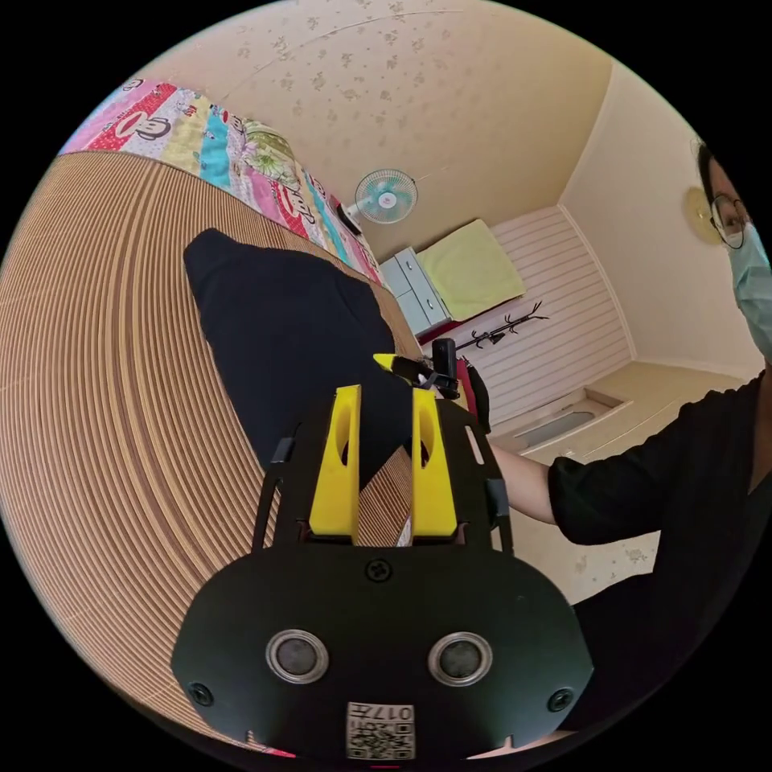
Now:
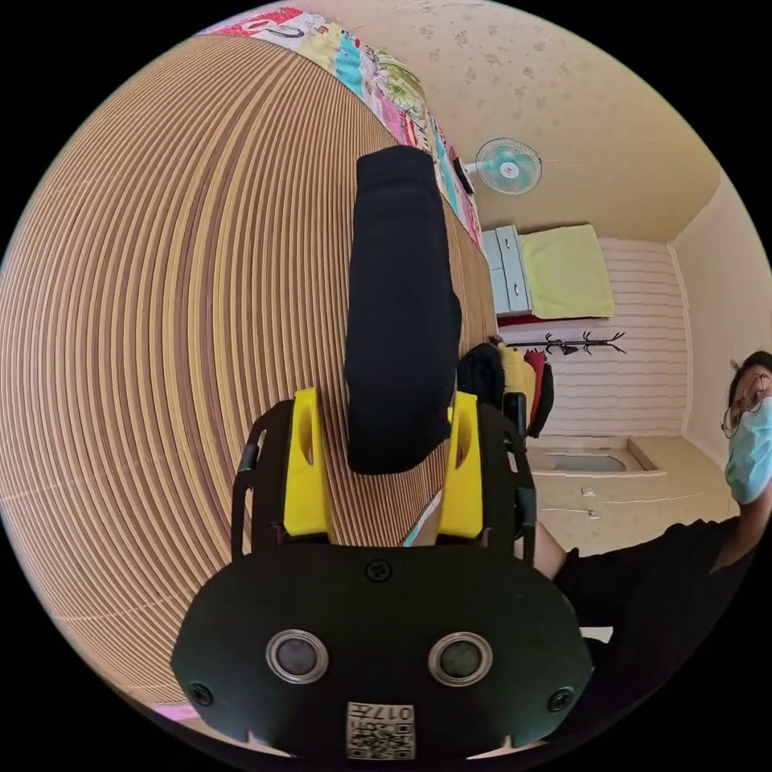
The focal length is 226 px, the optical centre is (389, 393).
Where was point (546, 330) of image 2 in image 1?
[470, 329]
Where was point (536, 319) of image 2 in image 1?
[457, 323]
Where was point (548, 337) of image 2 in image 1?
[474, 334]
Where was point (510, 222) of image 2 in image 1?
[404, 245]
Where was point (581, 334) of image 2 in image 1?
[503, 319]
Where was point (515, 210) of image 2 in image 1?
[404, 234]
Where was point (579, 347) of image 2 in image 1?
[505, 332]
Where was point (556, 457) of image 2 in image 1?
[525, 436]
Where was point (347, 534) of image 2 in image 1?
hidden
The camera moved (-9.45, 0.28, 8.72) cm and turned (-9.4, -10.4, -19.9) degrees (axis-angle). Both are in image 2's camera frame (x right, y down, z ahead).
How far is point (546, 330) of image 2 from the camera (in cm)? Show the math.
Same point in image 1: (470, 329)
Lens distortion: too large to triangulate
Estimated depth ≈ 233.8 cm
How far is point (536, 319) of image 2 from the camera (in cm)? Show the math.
Same point in image 1: (457, 323)
Lens distortion: too large to triangulate
Estimated depth ≈ 232.8 cm
